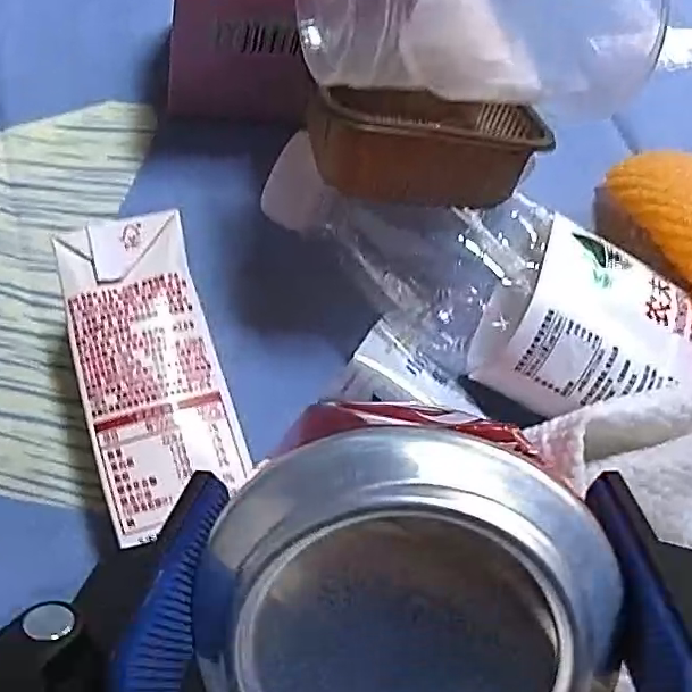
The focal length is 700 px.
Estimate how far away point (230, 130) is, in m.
0.253
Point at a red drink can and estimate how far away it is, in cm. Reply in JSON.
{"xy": [410, 614], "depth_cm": 8.5}
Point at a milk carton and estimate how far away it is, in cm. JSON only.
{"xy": [148, 365], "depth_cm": 16.4}
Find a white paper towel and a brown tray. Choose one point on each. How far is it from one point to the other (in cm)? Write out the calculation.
White paper towel: at (683, 478), depth: about 18.8 cm
Brown tray: at (422, 149), depth: about 18.1 cm
Offset across the image: about 11.9 cm
Depth offset = 18.8 - 18.1 = 0.7 cm
Distance = sqrt(offset across the image^2 + depth offset^2) = sqrt(11.9^2 + 0.7^2) = 11.9 cm
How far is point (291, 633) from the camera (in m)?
0.086
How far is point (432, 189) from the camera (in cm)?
19.1
